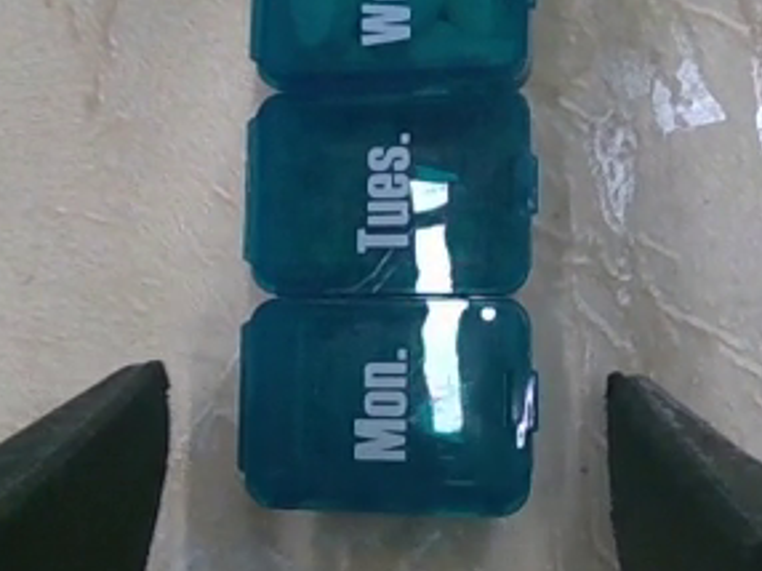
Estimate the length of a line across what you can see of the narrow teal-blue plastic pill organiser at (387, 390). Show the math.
True size ≈ 4.0 cm
Edges: (251, 44), (528, 51)
Apparent size = √((528 − 251)² + (51 − 44)²) = 277 px
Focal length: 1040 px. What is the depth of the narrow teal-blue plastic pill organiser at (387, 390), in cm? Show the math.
Distance = focal length × true size / apparent size = 1040 × 4.0 / 277 = 15.0 cm
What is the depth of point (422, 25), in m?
0.148
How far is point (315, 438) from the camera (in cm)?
14.3
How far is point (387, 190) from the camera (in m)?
0.147
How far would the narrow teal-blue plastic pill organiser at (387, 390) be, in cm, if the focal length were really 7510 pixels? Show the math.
Distance = focal length × true size / apparent size = 7510 × 4.0 / 277 = 108.4 cm
